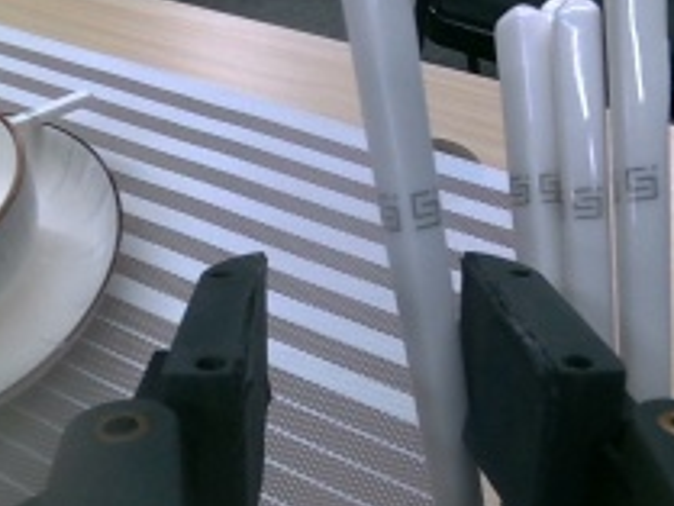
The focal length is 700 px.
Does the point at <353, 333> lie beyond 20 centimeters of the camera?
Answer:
Yes.
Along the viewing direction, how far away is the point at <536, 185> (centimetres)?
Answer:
9.7
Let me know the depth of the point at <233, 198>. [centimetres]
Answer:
35.3
